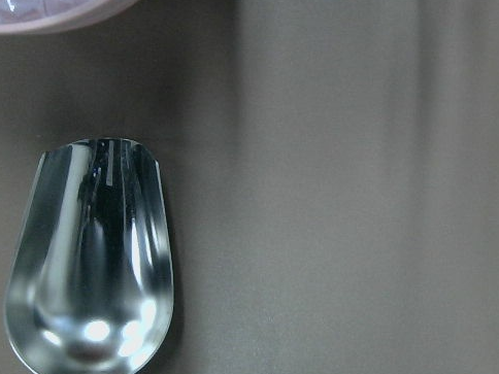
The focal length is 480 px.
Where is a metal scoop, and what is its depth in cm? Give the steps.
Location: (90, 298)
Edge pixels: (12, 271), (171, 310)
Apparent size = √((171 - 12)² + (310 - 271)²) = 164 px
Actual size ≈ 9.7 cm
Distance from the camera = focal length × actual size / apparent size = 480 × 9.7 / 164 = 28.4 cm
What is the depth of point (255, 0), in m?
0.30
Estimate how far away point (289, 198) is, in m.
0.32
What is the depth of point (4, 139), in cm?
30.7
